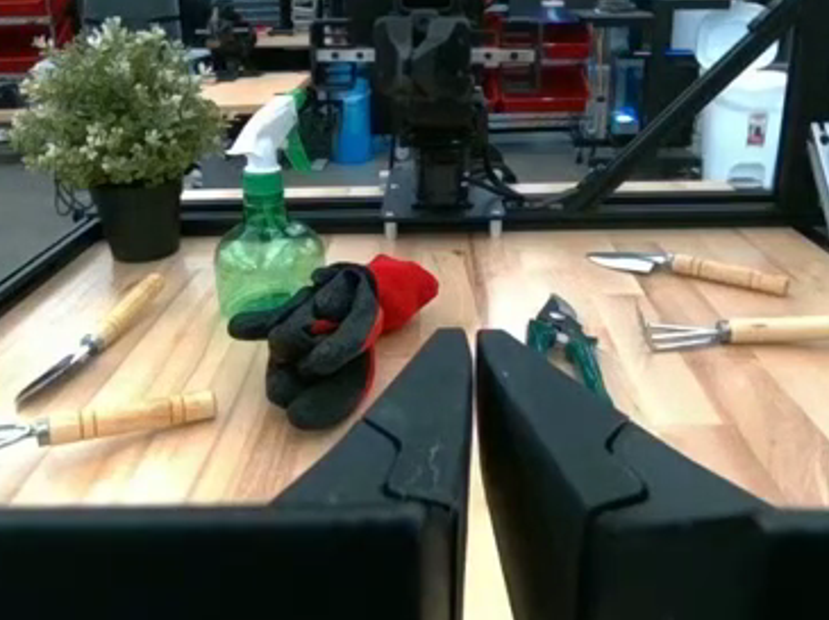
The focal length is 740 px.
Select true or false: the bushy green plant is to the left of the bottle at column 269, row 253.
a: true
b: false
a
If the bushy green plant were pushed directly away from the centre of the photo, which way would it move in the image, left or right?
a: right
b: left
b
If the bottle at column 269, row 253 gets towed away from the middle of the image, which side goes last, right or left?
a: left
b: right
b
